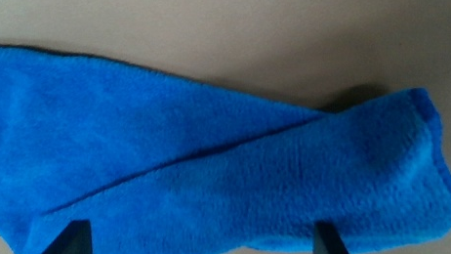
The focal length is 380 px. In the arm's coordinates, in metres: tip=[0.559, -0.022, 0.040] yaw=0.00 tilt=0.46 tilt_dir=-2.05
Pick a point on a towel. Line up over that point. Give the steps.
Towel: pixel (185, 172)
Where the gripper would land: (213, 210)
Offset right in the picture ≈ -0.018 m
Offset up in the picture ≈ 0.006 m
Picture right, in the arm's axes = (cos(yaw), sin(yaw)) = (cos(0.00), sin(0.00)) = (1.000, 0.000)
Picture up, in the arm's axes = (-sin(yaw), cos(yaw)) = (0.000, 1.000)
Move = offset right * picture right + offset up * picture up = -0.018 * (1.000, 0.000) + 0.006 * (0.000, 1.000) = (-0.018, 0.006) m
Target = tip + move = (0.559, -0.022) + (-0.018, 0.006) = (0.541, -0.016) m
Distance to move = sqrt((-0.018)^2 + 0.006^2) = 0.019 m
Already lined up (within 0.02 m)? 0.019 < 0.02, so yes
